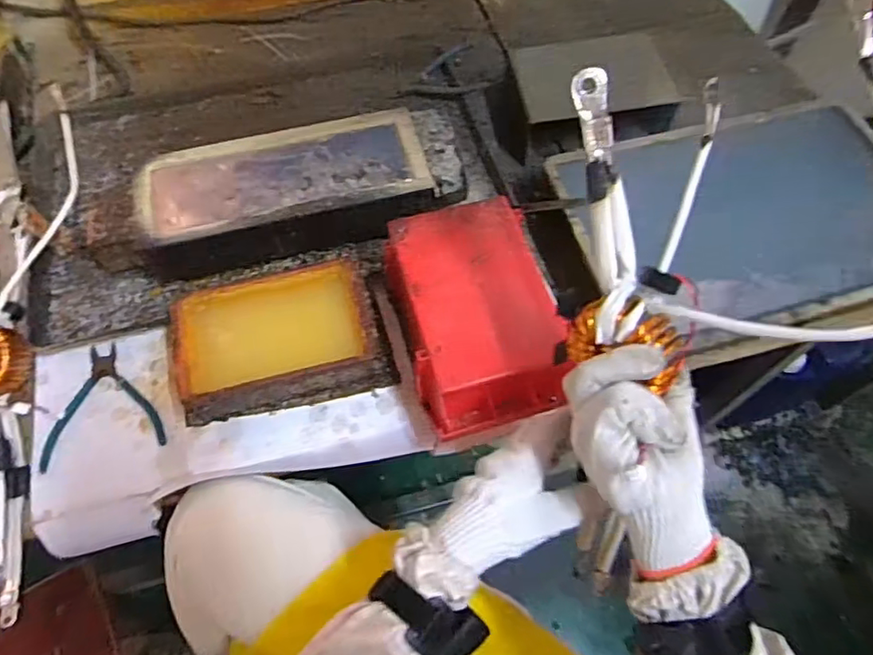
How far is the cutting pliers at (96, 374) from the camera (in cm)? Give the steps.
Opposite edges: (38, 462), (165, 432)
True size across the view: about 14.3 cm
Apparent size = sqrt((165 - 38)^2 + (462 - 432)^2) = 130 px
Focal length: about 580 px
Distance = focal length * true size / apparent size = 580 * 14.3 / 130 = 63.8 cm
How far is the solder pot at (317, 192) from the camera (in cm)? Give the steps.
Opposite edges: (144, 258), (465, 194)
True size across the view: about 40.7 cm
Apparent size = sqrt((465 - 144)^2 + (258 - 194)^2) = 327 px
Distance = focal length * true size / apparent size = 580 * 40.7 / 327 = 72.2 cm
